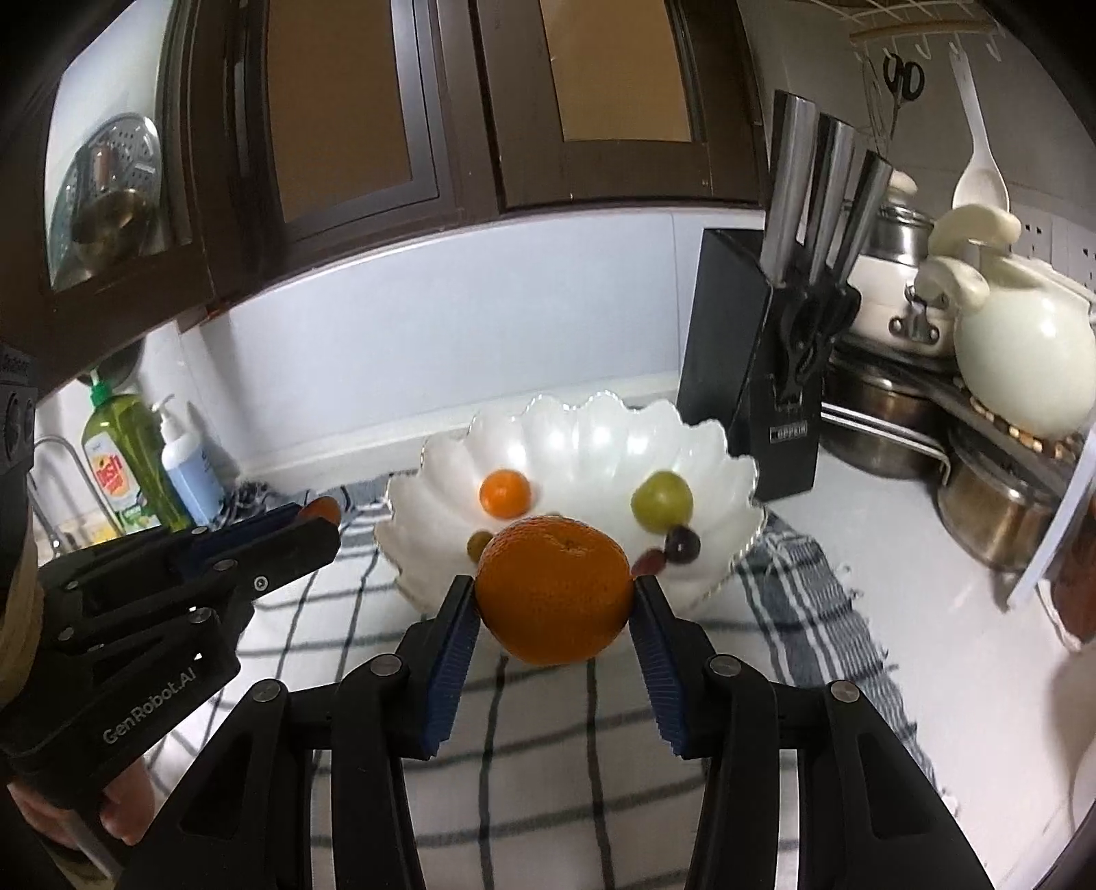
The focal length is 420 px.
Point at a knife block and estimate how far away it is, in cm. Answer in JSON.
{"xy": [754, 383], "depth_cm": 30.0}
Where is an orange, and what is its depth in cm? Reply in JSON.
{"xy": [553, 591], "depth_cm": 10.6}
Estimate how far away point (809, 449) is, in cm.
32.9
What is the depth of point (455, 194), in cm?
45.0
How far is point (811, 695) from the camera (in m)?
0.07
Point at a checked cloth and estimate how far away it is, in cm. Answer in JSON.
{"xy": [549, 719], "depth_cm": 21.7}
